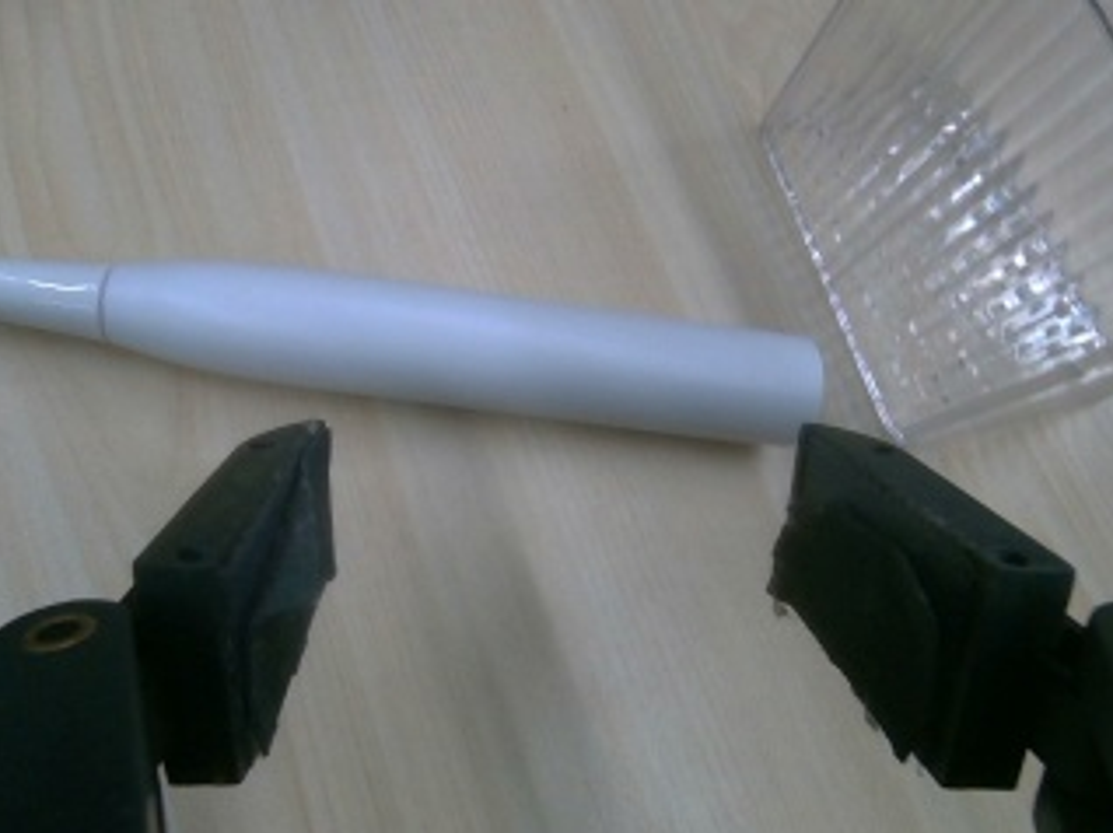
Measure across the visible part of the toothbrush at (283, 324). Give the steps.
True size ≈ 2.2 cm
Opposite edges: (276, 380), (291, 272)
Size in pixels = sqrt((291 - 276)^2 + (380 - 272)^2) = 109 px
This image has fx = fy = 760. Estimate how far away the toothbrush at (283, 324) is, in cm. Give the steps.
Depth = focal length * true size / size in pixels = 760 * 2.2 / 109 = 15.3 cm
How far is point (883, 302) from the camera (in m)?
0.179
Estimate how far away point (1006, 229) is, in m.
0.144
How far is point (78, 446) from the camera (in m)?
0.156
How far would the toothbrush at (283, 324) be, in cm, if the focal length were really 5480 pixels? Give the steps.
Depth = focal length * true size / size in pixels = 5480 * 2.2 / 109 = 110.6 cm
